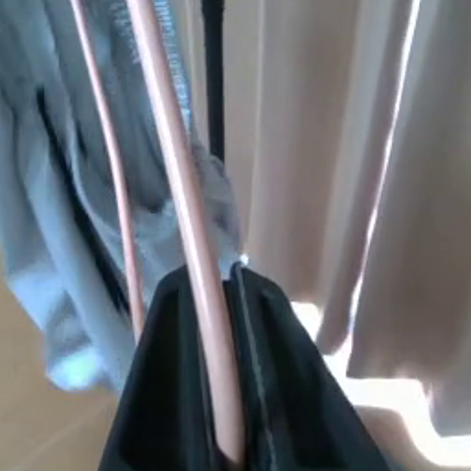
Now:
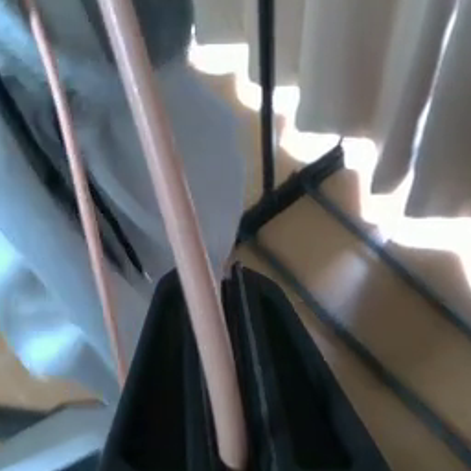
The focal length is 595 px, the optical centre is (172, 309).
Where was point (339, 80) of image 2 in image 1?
[284, 252]
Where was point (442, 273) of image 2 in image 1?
[386, 430]
